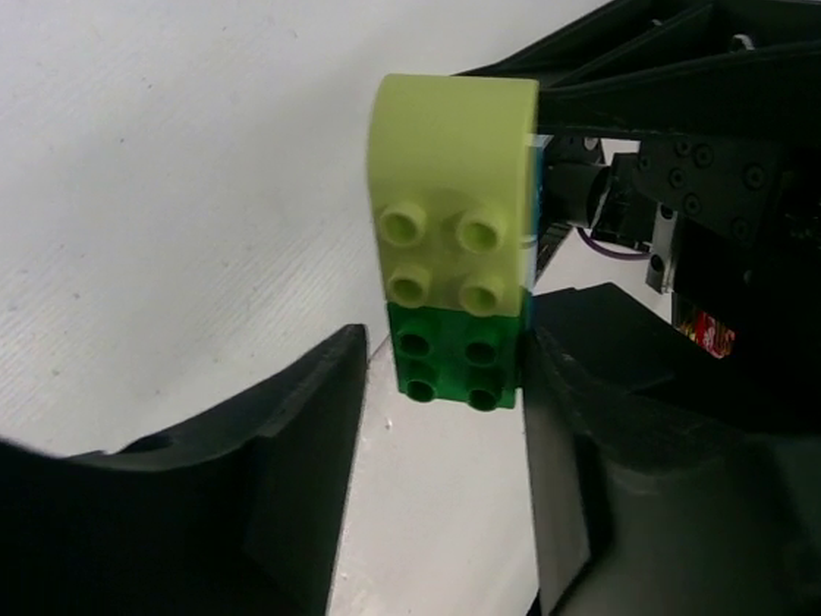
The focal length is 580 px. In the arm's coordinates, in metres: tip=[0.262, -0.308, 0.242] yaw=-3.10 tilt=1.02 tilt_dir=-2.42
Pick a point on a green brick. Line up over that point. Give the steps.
Green brick: at (455, 358)
Going straight down, the gripper lands at: (439, 338)
Gap right in the picture ≈ -0.008 m, ignoring height (the point only appears right of the landing spot because of the viewpoint)
Gap up in the picture ≈ 0.001 m
Picture right, in the arm's axes = (cos(yaw), sin(yaw)) = (cos(-3.10), sin(-3.10)) = (-0.999, -0.042)
Picture up, in the arm's axes = (-sin(yaw), cos(yaw)) = (0.042, -0.999)
Move = gap right × picture right + gap up × picture up = -0.008 × (-0.999, -0.042) + 0.001 × (0.042, -0.999) = (0.008, -0.001) m
Target = tip + move = (0.262, -0.308) + (0.008, -0.001) = (0.270, -0.309) m
Distance to move = √(0.008² + (-0.001)²) = 0.008 m
Lined up before moving (within 0.02 m)? 0.008 < 0.02, so yes
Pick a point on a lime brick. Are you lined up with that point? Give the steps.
Lime brick: at (452, 191)
Going straight down, the gripper lands at: (439, 338)
Gap right in the picture ≈ -0.018 m, ignoring height (the point only appears right of the landing spot because of the viewpoint)
Gap up in the picture ≈ 0.044 m
Picture right, in the arm's axes = (cos(yaw), sin(yaw)) = (cos(-3.10), sin(-3.10)) = (-0.999, -0.042)
Picture up, in the arm's axes = (-sin(yaw), cos(yaw)) = (0.042, -0.999)
Move = gap right × picture right + gap up × picture up = -0.018 × (-0.999, -0.042) + 0.044 × (0.042, -0.999) = (0.020, -0.043) m
Target = tip + move = (0.262, -0.308) + (0.020, -0.043) = (0.282, -0.351) m
Distance to move = √(0.020² + (-0.043)²) = 0.047 m
Lined up (within 0.02 m)? 0.047 ≥ 0.02, so no
